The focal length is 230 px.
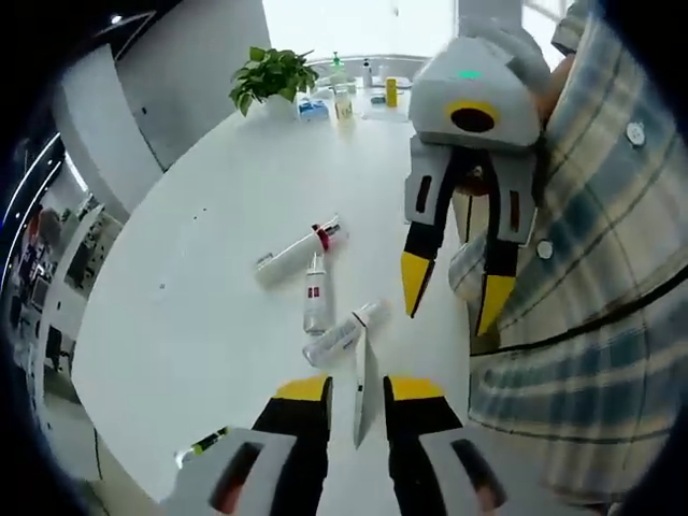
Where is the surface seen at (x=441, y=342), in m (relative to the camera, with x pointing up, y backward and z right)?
(-0.093, -0.274, 0.115)

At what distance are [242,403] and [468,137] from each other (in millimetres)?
371

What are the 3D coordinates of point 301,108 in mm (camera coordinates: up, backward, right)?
(641, -701, -205)

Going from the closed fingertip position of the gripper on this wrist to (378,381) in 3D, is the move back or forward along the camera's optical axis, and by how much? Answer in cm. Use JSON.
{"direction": "forward", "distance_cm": 13.3}

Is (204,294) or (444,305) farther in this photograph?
(204,294)

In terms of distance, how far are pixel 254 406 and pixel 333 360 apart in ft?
0.432

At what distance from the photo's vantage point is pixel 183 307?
33.5 centimetres

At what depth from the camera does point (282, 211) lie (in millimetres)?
434

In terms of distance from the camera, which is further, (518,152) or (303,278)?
(303,278)

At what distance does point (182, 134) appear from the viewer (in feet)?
6.225

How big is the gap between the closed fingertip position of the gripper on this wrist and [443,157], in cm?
14.2

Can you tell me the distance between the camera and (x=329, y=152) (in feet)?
1.802

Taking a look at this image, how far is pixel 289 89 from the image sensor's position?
647 mm

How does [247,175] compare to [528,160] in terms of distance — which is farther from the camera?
[247,175]

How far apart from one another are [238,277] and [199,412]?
0.240 meters

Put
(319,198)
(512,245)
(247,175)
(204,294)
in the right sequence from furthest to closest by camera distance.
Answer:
(247,175) > (319,198) > (204,294) > (512,245)

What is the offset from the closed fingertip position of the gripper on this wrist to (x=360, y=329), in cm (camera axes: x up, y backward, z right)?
(-2.0, -15.0, 1.1)

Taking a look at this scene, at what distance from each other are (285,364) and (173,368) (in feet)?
0.737

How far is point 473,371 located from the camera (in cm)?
24.5

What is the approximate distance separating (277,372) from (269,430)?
233mm

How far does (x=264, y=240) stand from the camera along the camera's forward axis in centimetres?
39.7

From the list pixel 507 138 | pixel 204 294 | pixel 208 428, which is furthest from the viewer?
pixel 204 294

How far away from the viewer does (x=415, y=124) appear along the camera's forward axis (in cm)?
11.0

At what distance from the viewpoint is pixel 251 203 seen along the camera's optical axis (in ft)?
1.519

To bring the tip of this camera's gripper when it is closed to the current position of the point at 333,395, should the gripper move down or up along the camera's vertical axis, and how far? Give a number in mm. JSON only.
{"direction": "down", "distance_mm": 102}

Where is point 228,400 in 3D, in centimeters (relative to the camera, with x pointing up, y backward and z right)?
(-18.3, -25.0, -17.9)

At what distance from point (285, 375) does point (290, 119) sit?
92.2 cm
